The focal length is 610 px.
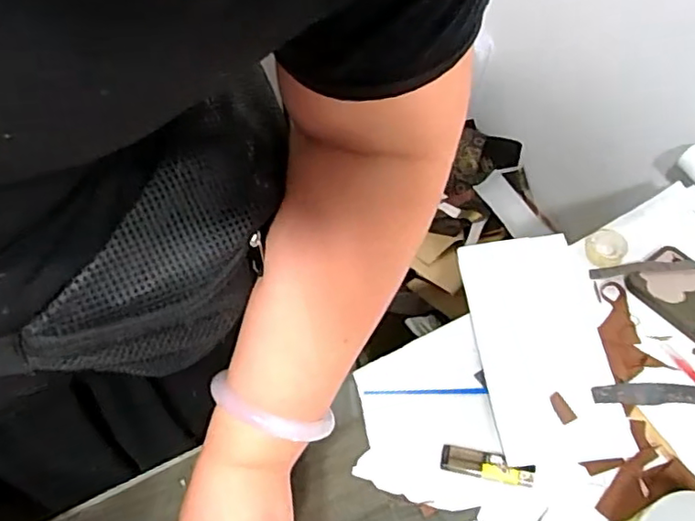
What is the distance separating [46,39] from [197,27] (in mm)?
44

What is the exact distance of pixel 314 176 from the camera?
1.113 feet

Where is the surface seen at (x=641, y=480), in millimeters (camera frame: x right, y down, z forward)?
(258, 193, 526)

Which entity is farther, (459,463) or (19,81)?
(459,463)

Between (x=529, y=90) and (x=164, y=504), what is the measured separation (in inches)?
35.58

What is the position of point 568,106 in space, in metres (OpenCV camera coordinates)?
(0.372, -0.259, 1.016)

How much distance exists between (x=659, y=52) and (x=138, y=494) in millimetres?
863

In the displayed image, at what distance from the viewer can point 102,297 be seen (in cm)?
31.8

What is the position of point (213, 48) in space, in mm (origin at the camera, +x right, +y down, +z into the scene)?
(-44, -70, 204)

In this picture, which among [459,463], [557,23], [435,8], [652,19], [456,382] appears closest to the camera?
[435,8]

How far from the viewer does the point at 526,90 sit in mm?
1105

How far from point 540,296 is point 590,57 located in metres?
0.538

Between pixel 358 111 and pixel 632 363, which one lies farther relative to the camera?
pixel 632 363

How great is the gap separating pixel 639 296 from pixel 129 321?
1.683 feet

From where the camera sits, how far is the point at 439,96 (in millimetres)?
311

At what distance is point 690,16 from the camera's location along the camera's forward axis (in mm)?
820

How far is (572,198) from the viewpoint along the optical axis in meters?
1.005

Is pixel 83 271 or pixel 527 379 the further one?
pixel 527 379

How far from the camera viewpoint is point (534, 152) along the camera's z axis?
3.563ft

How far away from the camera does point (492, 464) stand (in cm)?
53.2

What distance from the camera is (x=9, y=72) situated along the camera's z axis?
0.559 ft

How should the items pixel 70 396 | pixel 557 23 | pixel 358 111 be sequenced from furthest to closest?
pixel 557 23 → pixel 70 396 → pixel 358 111

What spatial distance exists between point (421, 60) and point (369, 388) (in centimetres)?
38.0
